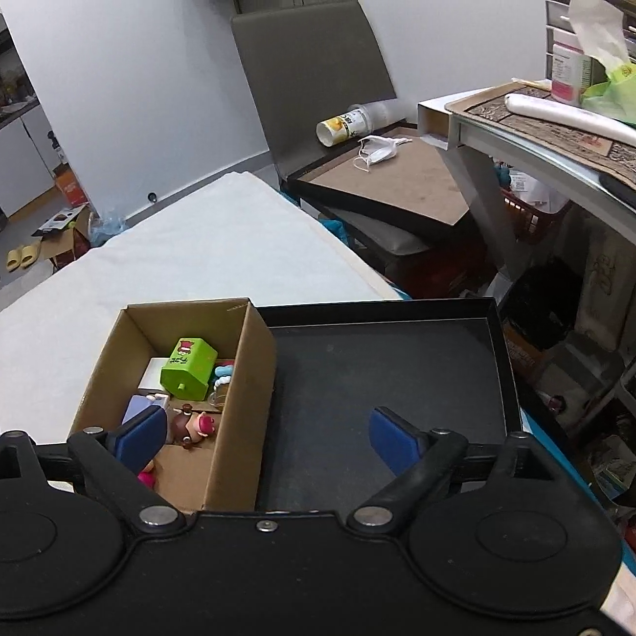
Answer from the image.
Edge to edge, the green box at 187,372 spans 5 centimetres.
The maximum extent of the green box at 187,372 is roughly 7 centimetres.
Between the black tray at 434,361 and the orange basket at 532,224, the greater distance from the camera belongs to the orange basket.
